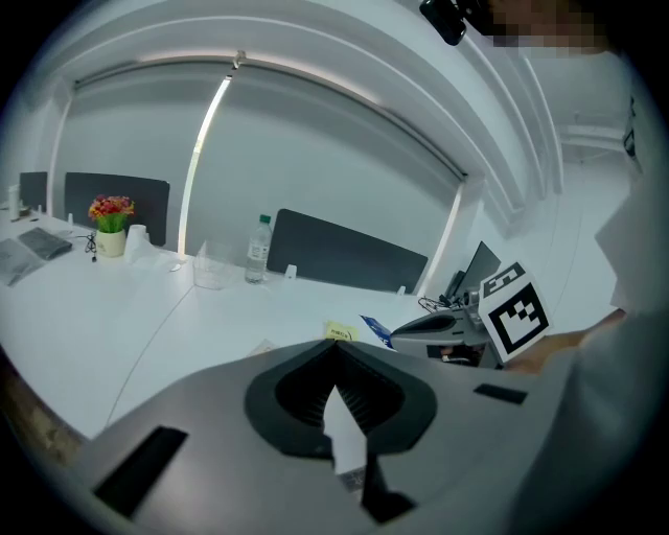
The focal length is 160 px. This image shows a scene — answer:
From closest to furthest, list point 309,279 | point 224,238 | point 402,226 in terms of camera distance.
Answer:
1. point 309,279
2. point 224,238
3. point 402,226

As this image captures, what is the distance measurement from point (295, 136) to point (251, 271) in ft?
2.27

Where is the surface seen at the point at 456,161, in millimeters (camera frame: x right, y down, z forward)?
(947, -801, 910)

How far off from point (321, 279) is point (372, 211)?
1.760 ft

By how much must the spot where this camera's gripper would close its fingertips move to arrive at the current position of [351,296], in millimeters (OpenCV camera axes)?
(65, 75, 521)

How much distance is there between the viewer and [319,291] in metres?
0.58

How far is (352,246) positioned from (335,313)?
0.938 ft

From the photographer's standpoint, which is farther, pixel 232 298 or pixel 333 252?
pixel 333 252

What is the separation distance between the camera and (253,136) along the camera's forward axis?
0.59 meters

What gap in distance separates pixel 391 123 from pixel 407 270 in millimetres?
888

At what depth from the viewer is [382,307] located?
0.61 meters

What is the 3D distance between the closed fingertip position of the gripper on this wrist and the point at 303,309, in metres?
0.35

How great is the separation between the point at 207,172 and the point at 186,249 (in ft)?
1.37

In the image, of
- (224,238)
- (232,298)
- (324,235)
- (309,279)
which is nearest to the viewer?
(232,298)

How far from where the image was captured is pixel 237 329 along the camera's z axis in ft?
0.95

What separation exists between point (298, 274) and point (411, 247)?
2.825 ft

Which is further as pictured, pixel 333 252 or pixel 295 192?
pixel 295 192

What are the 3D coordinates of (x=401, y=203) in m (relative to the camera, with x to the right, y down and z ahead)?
(0.439, -0.397, 0.937)

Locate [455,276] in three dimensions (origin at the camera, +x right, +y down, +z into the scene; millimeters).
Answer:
(915, 89, 1021)

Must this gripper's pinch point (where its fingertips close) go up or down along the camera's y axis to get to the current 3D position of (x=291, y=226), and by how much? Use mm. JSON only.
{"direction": "up", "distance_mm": 187}

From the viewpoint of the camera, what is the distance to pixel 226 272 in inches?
16.76

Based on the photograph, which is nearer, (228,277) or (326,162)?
(228,277)

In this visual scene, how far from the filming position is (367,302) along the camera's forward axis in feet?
2.02

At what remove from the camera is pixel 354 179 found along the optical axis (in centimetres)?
80.6

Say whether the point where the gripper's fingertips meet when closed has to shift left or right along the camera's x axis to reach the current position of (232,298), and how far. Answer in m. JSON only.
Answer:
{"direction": "left", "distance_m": 0.277}

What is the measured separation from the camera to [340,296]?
599 millimetres

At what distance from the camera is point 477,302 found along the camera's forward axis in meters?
0.15
